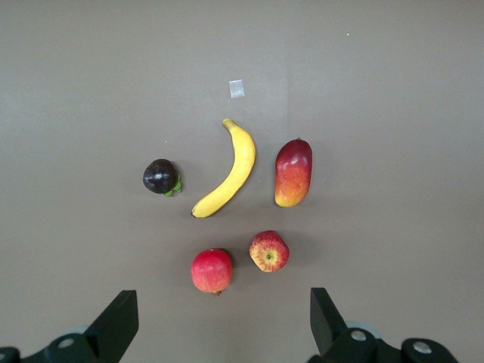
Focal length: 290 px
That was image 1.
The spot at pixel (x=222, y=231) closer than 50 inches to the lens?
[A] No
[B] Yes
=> B
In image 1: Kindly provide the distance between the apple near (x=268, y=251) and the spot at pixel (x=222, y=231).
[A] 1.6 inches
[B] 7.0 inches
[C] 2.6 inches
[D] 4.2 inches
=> D
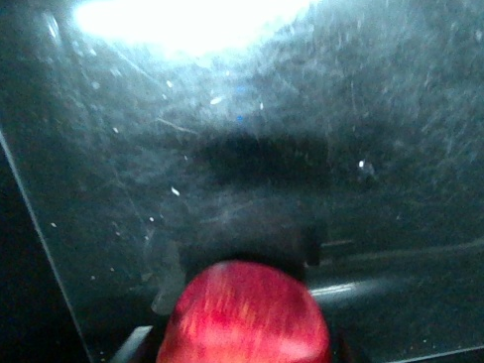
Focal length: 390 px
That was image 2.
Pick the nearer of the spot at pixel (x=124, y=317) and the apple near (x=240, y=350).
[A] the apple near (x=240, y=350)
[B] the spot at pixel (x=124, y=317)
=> A
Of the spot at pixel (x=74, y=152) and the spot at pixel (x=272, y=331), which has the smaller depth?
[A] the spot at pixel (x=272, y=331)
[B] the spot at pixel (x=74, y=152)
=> A
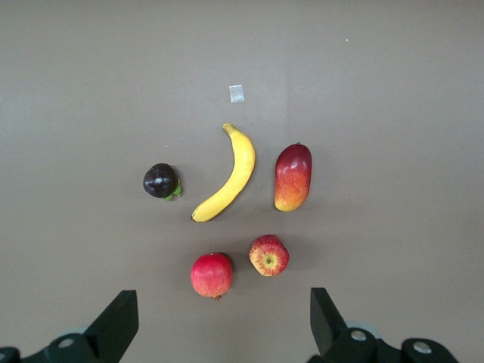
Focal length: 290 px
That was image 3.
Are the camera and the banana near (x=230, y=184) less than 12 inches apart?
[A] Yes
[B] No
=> B
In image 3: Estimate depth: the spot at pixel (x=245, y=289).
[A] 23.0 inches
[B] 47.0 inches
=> A
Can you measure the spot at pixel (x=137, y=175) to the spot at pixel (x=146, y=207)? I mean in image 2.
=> 0.6 inches
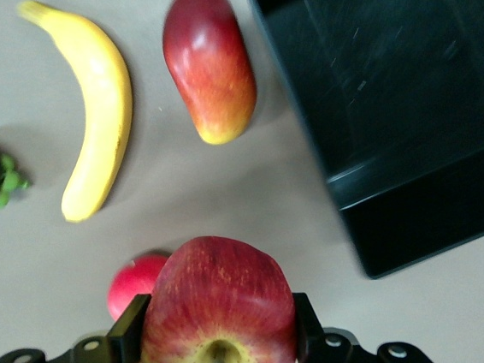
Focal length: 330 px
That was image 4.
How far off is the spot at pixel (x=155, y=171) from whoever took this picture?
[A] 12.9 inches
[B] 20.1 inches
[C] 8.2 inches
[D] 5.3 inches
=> A
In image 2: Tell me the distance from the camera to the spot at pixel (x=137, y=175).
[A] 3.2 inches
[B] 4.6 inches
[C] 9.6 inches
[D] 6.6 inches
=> D
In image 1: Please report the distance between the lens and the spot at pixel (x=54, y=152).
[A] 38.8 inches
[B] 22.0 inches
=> B
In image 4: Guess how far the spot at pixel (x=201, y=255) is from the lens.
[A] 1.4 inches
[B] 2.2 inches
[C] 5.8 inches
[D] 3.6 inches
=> C
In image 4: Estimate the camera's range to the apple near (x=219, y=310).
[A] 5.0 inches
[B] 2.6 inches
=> A
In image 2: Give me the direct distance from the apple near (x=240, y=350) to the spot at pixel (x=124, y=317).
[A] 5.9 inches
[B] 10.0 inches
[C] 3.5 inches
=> C
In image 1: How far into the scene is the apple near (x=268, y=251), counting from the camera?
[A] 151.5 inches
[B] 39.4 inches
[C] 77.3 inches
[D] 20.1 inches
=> D
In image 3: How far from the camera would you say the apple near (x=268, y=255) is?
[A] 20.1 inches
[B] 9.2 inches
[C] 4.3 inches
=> A
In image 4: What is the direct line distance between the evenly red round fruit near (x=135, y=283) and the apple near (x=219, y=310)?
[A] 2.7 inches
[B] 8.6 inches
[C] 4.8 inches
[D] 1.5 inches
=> B
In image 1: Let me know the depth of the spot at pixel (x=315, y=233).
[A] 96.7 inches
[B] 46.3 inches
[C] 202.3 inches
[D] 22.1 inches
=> D
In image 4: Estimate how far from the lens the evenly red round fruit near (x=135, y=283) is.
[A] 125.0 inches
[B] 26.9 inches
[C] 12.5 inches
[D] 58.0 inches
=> C
